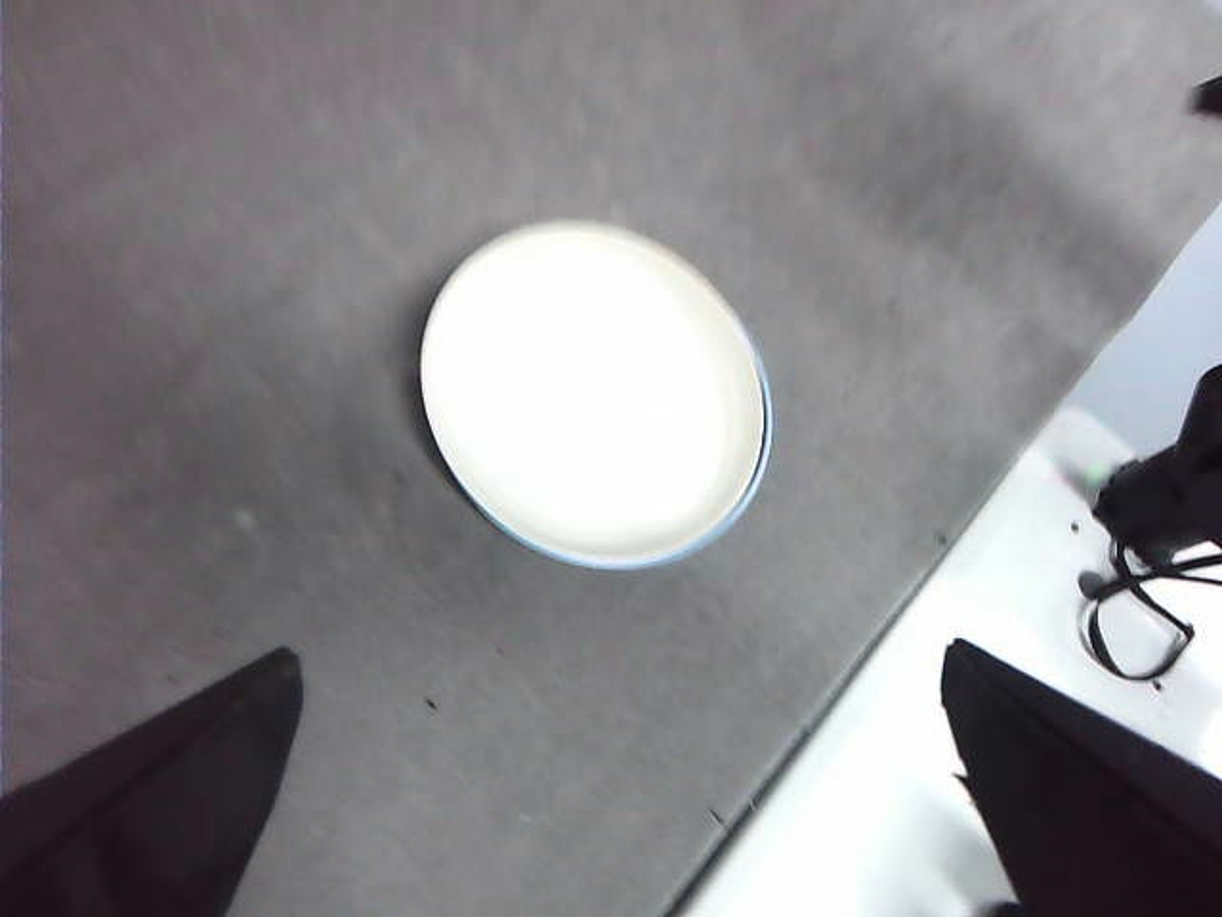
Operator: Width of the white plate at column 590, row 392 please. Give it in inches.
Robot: 8.0 in
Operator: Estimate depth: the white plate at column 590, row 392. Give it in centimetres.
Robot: 51.5 cm
